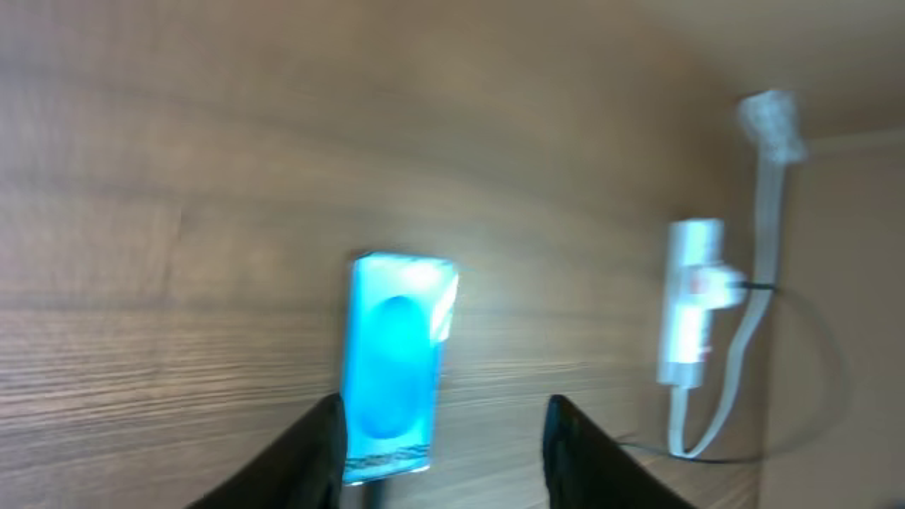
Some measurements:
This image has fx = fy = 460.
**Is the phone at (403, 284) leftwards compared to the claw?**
yep

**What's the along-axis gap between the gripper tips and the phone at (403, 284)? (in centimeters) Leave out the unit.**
19.3

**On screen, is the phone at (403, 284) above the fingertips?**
yep

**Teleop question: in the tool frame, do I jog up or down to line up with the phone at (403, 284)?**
down

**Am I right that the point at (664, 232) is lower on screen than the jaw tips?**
nope

